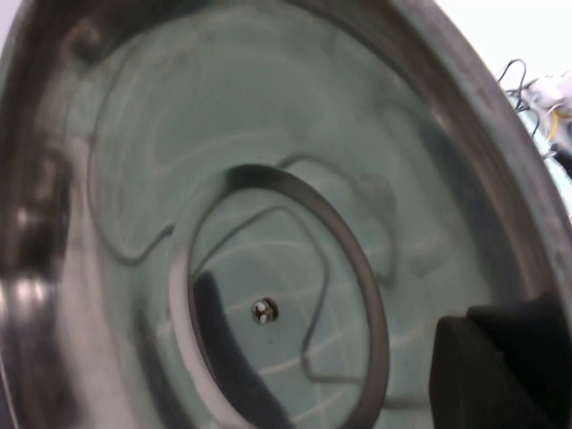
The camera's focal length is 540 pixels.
Query: What distance separates the surface at (x=190, y=183) from the camera (cm)?
Result: about 19.8 centimetres
Query: How much distance separates the camera from the surface at (x=79, y=194) (cm)?
Result: about 20.5 centimetres
Query: Say the depth of the surface at (x=196, y=153). Use cm.
Result: about 19.2 centimetres
Query: I want to know how far the surface at (x=269, y=375) is from the camera. Use cm.
Result: about 19.2 centimetres
Query: Looking at this photo, is the surface at (x=236, y=393) or the surface at (x=457, y=374) farther from where the picture was taken?
Result: the surface at (x=236, y=393)
Query: From the camera, how far is the surface at (x=132, y=105) (cm)?
Result: about 18.8 centimetres
Query: Can you estimate how far the surface at (x=196, y=153) is from the surface at (x=269, y=375) (cm)?
Result: about 8.3 centimetres
